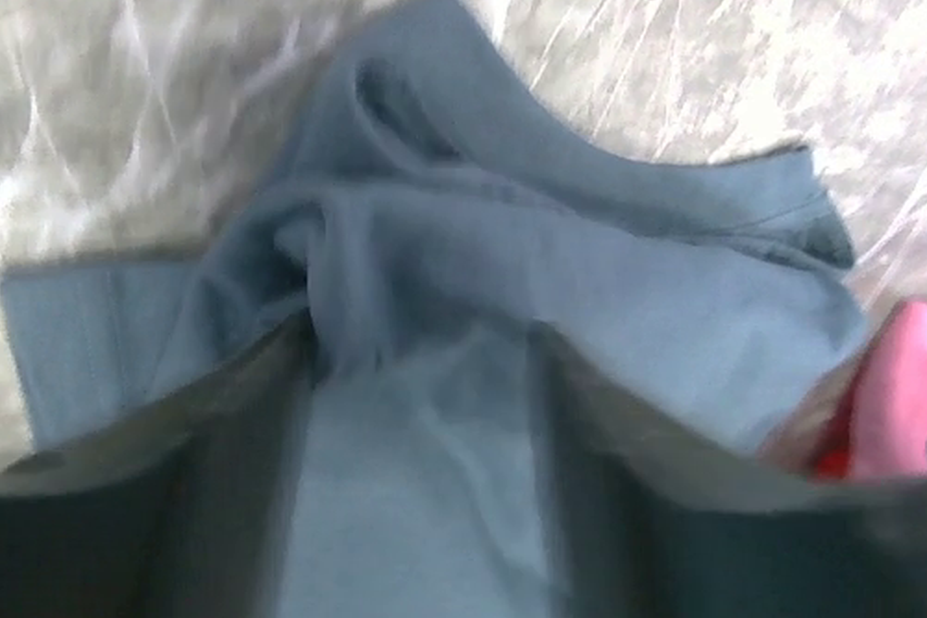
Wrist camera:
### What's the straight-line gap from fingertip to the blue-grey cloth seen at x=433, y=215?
Around 2.6 cm.

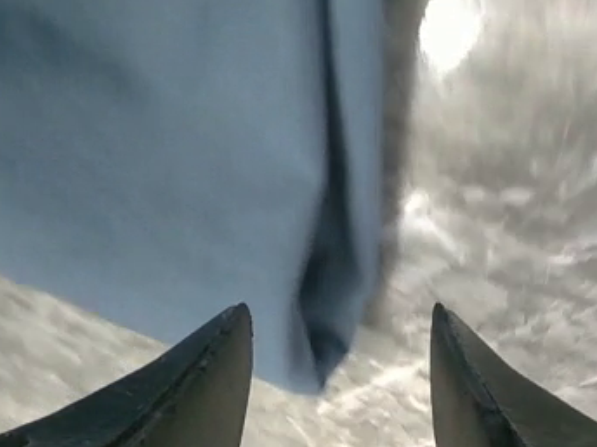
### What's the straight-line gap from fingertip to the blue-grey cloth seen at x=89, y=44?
Around 10.4 cm.

